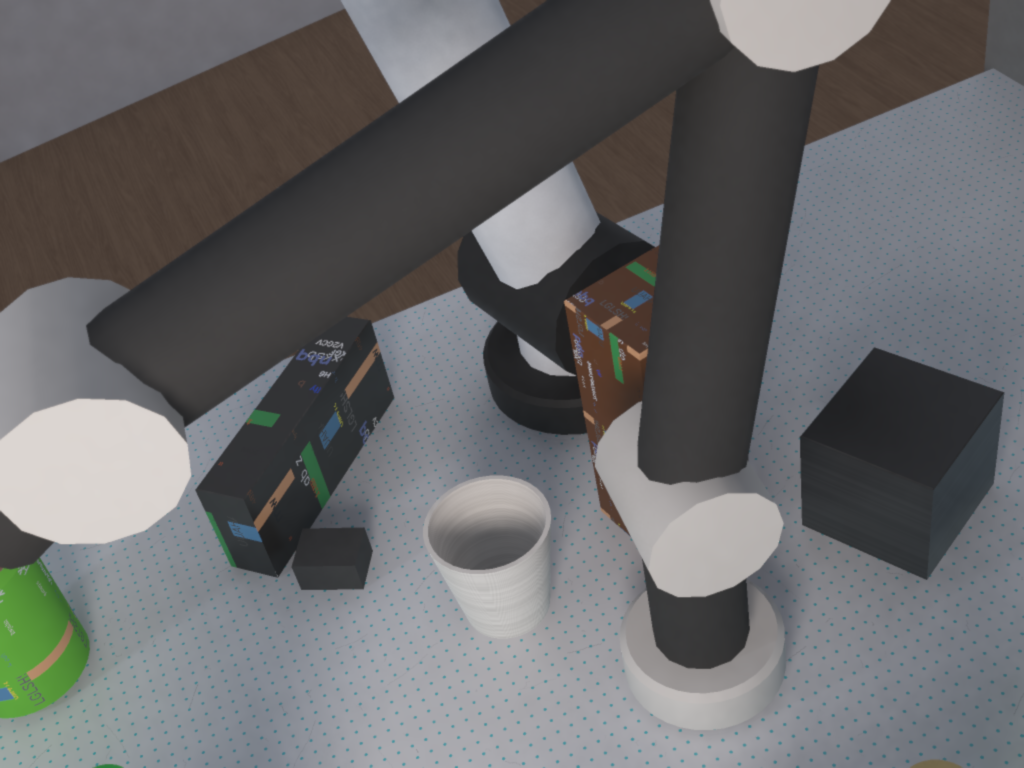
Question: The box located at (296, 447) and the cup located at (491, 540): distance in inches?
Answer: 6.0

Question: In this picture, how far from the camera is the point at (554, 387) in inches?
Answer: 37.6

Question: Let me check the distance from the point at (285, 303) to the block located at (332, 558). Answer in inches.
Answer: 16.0

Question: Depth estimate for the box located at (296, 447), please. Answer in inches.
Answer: 35.7

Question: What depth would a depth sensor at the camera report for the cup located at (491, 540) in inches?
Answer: 34.0

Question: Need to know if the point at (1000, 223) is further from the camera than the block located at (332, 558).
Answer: Yes.

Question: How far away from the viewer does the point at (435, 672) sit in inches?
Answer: 32.8

